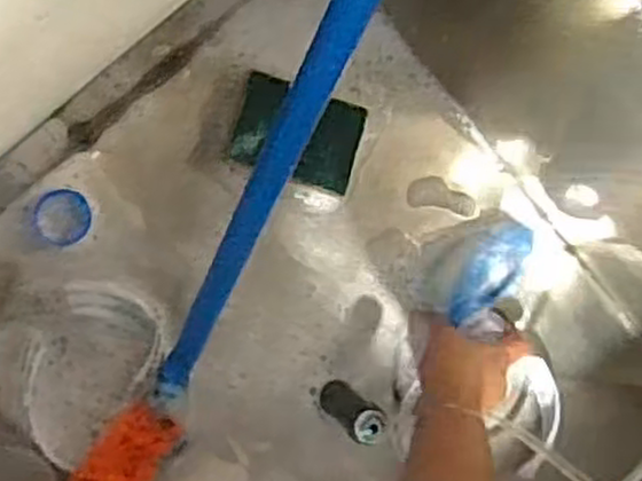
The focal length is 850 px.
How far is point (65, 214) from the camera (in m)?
0.624
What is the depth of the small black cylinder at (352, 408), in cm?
62.8
